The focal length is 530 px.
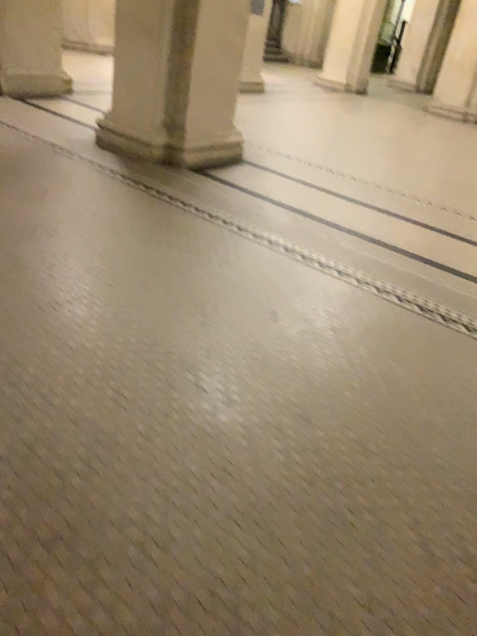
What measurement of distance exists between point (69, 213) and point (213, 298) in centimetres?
119

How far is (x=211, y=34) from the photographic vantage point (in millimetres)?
4266

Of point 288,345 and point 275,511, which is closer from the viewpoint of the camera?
point 275,511

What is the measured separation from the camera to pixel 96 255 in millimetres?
2695

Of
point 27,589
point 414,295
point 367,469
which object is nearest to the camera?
point 27,589

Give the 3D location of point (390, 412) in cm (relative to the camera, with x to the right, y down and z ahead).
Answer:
(57, 38, 197)

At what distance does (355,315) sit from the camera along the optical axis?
261 cm

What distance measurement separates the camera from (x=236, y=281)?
8.86 feet

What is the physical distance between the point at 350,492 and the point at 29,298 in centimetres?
151

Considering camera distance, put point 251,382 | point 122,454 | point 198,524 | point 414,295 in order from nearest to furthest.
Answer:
point 198,524 < point 122,454 < point 251,382 < point 414,295

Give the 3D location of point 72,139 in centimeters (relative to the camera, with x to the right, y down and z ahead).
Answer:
(-139, -145, 445)

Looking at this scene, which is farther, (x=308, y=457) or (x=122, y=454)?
(x=308, y=457)

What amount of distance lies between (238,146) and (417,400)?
11.5 feet

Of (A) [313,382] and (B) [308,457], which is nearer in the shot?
(B) [308,457]

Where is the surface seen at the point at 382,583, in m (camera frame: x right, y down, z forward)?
(0.37, 0.69, 1.34)

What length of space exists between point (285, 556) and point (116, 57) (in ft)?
13.3

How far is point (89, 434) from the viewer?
162cm

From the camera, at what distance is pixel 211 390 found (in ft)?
6.24

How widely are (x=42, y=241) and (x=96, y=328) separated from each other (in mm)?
862

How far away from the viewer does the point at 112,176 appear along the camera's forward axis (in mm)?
3891

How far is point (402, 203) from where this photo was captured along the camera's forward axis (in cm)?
440

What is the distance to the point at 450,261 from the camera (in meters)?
3.42

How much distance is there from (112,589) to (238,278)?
1741 millimetres
